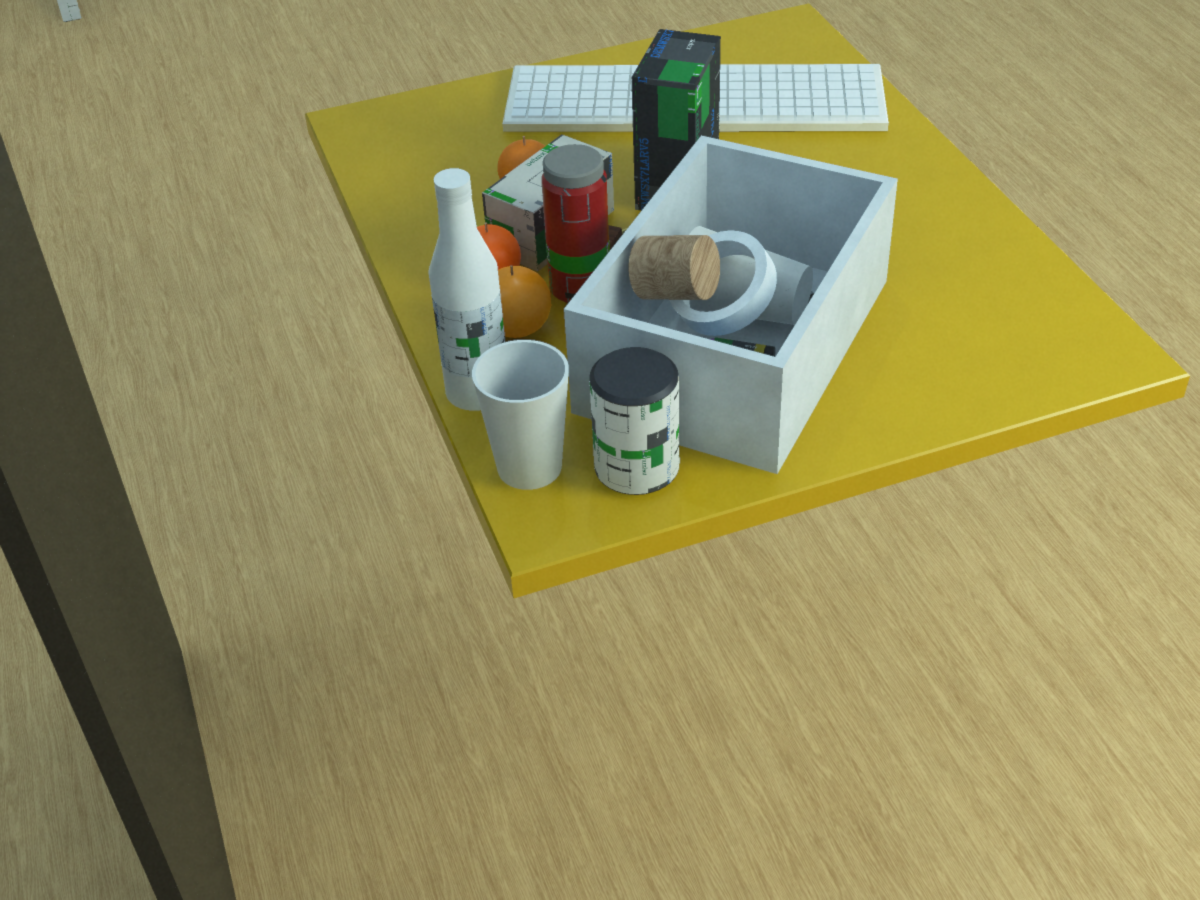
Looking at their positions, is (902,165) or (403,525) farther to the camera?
(403,525)

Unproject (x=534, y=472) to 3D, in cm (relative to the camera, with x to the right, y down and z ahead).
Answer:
(-5.6, 1.9, 132.1)

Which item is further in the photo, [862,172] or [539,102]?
[539,102]

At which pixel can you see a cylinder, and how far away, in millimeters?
[674,267], 1354 millimeters

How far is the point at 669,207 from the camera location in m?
1.46

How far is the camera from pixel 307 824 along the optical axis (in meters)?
2.09

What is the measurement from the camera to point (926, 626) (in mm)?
2300

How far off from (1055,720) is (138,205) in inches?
82.72

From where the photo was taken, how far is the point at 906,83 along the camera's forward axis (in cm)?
344.1

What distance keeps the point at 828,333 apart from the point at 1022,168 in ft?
6.51

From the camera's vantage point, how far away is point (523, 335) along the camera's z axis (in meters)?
1.47

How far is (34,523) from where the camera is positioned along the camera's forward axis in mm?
1093

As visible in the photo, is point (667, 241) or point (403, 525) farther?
point (403, 525)

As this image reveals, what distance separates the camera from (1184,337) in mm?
2763

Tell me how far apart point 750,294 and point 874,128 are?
0.46m

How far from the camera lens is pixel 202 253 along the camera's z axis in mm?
3070

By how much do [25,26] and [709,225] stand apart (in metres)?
2.82

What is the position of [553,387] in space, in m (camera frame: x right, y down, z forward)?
(-0.040, -0.054, 1.323)
